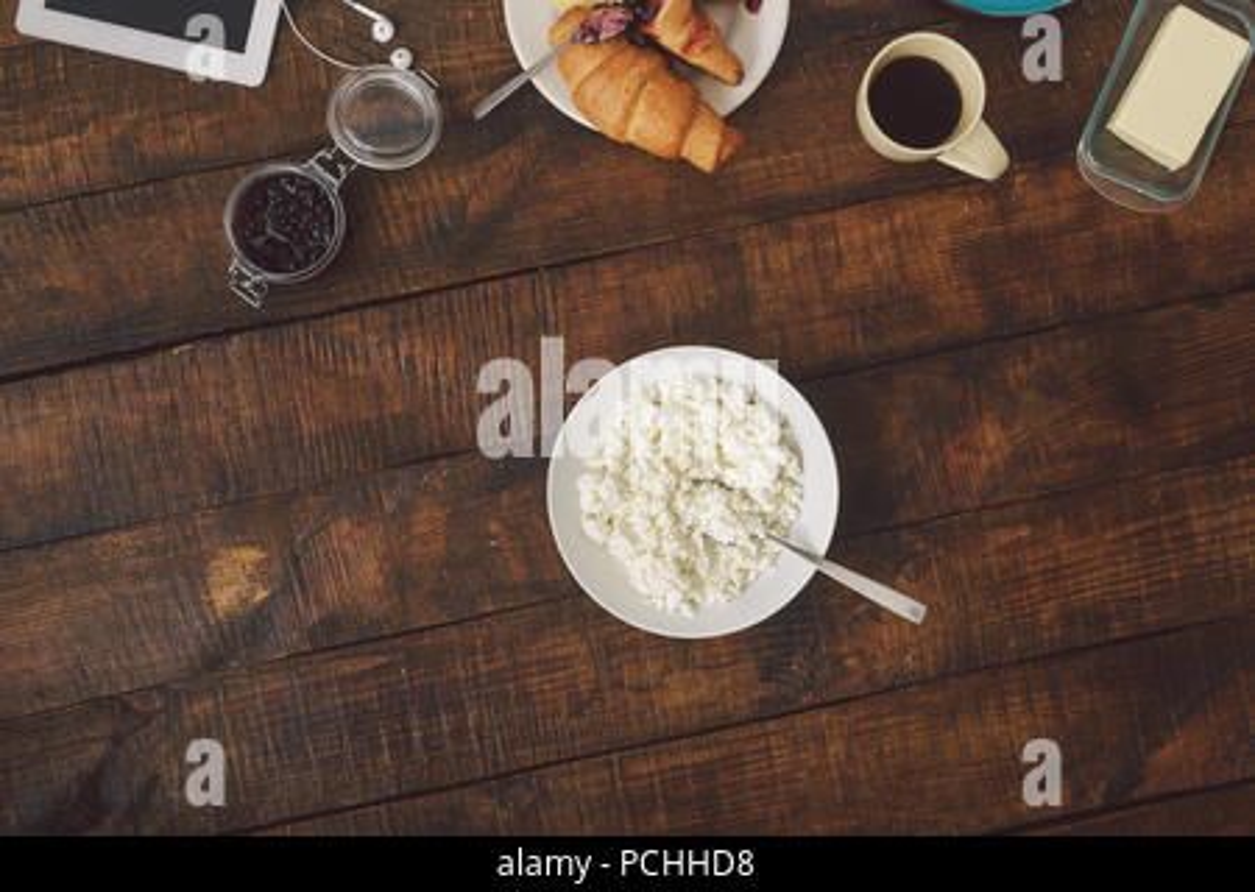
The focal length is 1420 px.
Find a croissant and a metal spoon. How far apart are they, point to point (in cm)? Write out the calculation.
Croissant: pixel (642, 98), depth ≈ 88.9 cm
Metal spoon: pixel (838, 572), depth ≈ 91.8 cm
Difference in the image plane ≈ 32.6 cm
Depth difference = 91.8 - 88.9 = 2.9 cm
Straight-line distance = √(difference in the image plane² + depth difference²) = √(32.6² + 2.9²) = 32.7 cm
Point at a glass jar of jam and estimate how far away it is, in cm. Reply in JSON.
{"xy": [310, 190], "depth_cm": 93.4}
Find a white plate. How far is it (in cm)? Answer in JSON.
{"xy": [612, 570], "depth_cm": 92.0}
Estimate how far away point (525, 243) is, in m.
0.956
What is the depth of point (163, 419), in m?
0.956
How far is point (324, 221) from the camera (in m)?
0.932
